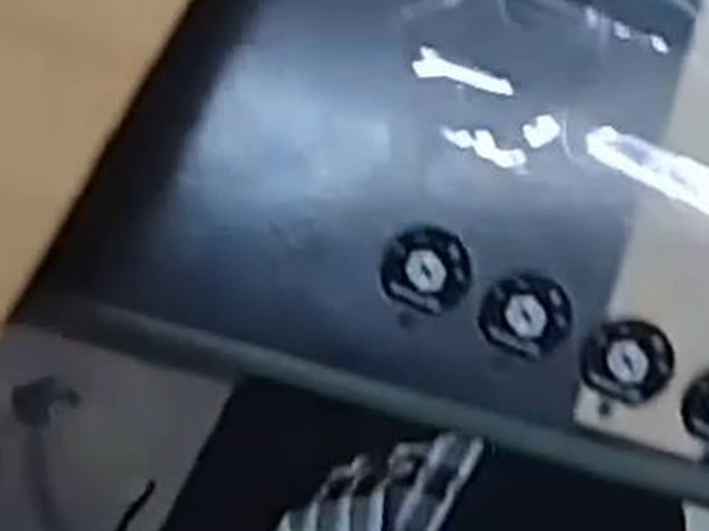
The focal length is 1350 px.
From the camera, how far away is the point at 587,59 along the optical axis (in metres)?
0.36

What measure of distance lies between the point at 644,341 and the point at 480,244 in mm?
50

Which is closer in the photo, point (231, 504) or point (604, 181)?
point (604, 181)

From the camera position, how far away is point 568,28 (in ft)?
1.18

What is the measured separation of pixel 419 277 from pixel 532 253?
0.03 m

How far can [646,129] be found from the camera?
360 mm

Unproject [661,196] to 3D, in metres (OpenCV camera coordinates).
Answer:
(0.080, -0.018, 0.353)

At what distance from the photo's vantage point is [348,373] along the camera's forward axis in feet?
1.21

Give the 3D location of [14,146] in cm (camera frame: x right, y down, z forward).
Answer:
(-8.6, -3.0, 33.9)

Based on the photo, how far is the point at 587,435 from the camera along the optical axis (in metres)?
0.36

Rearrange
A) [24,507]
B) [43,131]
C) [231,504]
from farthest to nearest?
1. [24,507]
2. [231,504]
3. [43,131]

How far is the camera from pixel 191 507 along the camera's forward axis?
21.29 inches

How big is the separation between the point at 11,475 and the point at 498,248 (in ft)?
2.99

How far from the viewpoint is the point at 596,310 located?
0.36 metres

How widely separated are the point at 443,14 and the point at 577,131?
47 mm

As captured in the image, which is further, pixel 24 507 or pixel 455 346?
pixel 24 507

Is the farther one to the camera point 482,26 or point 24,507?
point 24,507

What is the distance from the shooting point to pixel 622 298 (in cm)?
35.7

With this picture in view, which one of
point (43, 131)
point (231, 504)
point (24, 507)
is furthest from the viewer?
point (24, 507)

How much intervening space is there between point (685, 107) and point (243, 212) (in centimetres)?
12.1

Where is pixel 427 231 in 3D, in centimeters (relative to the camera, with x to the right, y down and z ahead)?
(2.0, -0.9, 36.2)

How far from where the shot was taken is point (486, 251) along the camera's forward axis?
0.36 meters
